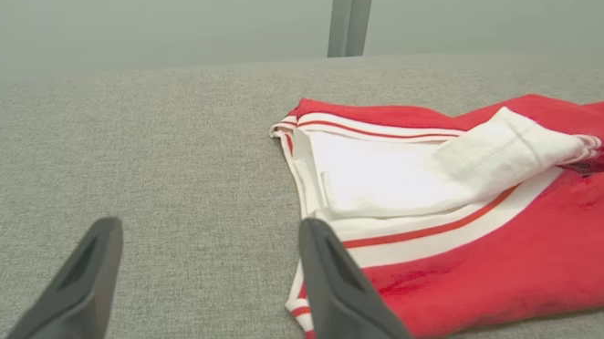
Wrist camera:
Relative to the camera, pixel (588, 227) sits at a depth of 10.1 inches.
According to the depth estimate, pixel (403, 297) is 8.3 inches from the camera.
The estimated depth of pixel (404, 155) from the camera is 10.7 inches.
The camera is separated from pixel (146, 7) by 28.3 inches.
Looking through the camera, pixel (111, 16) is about 28.0 inches away.
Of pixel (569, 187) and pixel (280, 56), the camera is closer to pixel (569, 187).
